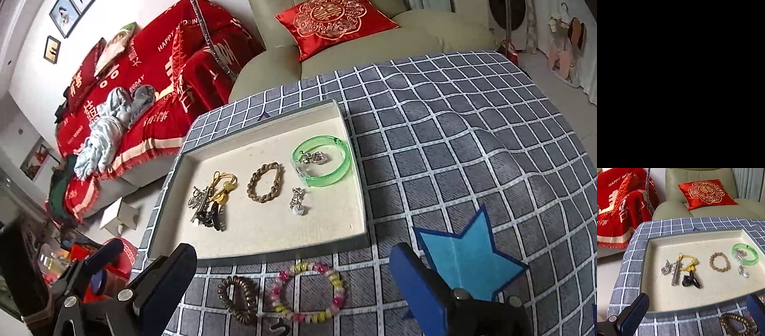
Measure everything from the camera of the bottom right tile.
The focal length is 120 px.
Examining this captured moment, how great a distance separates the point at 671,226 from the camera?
1.415ft

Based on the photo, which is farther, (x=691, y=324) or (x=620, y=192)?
(x=620, y=192)

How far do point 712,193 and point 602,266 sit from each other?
131.5 cm

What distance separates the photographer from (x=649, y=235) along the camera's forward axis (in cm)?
39.5

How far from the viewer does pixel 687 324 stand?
17.2 cm

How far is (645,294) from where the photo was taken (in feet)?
0.340

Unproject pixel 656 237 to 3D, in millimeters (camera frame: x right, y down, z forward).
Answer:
(-68, -41, 321)

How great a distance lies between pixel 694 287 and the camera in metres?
0.225

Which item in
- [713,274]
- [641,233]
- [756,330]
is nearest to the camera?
[756,330]

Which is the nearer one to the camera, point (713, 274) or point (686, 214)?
point (713, 274)

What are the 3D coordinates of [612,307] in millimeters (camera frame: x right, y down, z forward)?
(-152, 114, 200)

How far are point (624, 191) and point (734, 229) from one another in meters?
0.929

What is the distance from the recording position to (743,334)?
137mm

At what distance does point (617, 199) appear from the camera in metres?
0.854

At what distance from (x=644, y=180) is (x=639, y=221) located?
2.440ft

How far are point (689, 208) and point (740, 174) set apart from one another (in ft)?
2.758

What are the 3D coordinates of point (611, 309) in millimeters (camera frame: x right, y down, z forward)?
(-155, 116, 197)

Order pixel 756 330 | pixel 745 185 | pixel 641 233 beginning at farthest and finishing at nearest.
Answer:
1. pixel 745 185
2. pixel 641 233
3. pixel 756 330

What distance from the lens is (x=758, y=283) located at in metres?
0.210

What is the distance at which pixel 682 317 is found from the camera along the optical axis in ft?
0.598

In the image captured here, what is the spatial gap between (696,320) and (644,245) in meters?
0.264

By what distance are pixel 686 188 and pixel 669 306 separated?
98.9 centimetres

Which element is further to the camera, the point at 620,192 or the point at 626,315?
the point at 620,192
